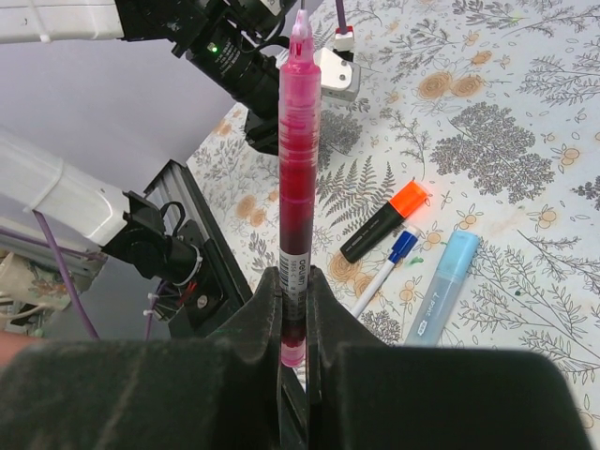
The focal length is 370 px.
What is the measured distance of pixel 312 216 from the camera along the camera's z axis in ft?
0.348

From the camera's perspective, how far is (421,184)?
38.6cm

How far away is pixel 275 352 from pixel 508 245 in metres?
0.299

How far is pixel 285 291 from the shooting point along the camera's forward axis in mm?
117

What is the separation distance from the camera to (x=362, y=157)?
1.485 feet

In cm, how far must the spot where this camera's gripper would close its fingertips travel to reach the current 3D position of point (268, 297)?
4.2

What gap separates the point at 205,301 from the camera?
1.673ft

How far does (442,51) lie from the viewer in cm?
44.9

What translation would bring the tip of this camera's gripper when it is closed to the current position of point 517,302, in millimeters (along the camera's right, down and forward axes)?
(172, 38, 136)

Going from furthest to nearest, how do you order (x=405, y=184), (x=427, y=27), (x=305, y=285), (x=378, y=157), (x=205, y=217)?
(x=205, y=217)
(x=427, y=27)
(x=378, y=157)
(x=405, y=184)
(x=305, y=285)

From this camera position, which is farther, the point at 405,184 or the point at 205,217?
the point at 205,217

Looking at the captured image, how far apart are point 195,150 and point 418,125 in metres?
0.518

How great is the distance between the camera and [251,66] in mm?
382

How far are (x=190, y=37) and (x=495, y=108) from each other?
305 millimetres

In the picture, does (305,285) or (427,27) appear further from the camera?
(427,27)

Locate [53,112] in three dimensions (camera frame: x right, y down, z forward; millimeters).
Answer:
(-428, -202, 633)

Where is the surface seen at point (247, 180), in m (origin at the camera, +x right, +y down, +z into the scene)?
(-0.084, -0.077, 0.585)

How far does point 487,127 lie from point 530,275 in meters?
0.159

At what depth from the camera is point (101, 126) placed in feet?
2.232

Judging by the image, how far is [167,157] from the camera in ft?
2.527

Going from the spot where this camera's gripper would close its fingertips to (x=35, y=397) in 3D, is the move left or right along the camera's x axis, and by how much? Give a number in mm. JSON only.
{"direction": "left", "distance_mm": 22}

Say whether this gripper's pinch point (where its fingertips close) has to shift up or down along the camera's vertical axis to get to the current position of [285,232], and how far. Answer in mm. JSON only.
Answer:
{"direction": "up", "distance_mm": 18}

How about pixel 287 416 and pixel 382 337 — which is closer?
pixel 382 337

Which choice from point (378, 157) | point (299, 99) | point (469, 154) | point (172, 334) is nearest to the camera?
point (299, 99)

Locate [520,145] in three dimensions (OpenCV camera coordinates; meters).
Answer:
(0.204, -0.077, 0.337)

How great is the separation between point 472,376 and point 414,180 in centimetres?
38.1

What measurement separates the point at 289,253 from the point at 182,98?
69.7cm
